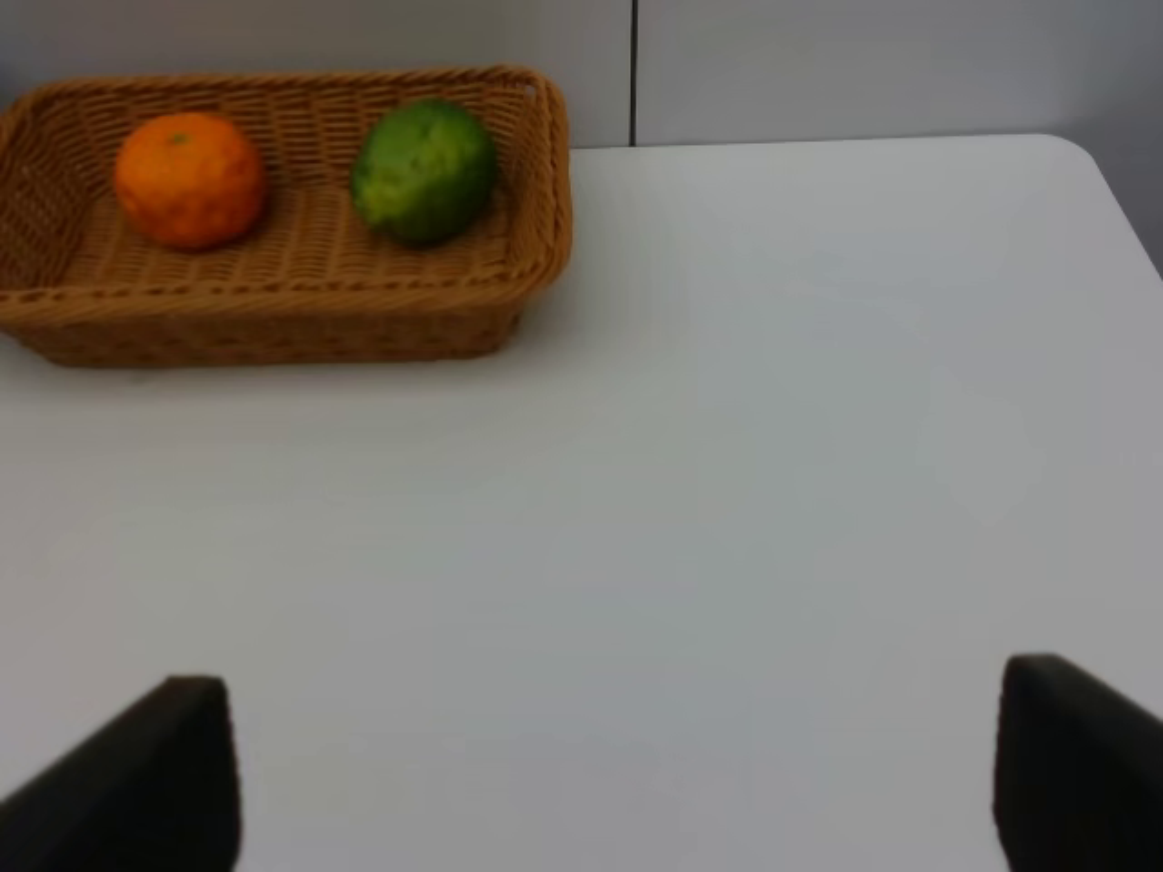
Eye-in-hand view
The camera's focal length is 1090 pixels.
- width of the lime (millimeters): 74
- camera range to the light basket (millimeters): 515
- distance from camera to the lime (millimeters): 559
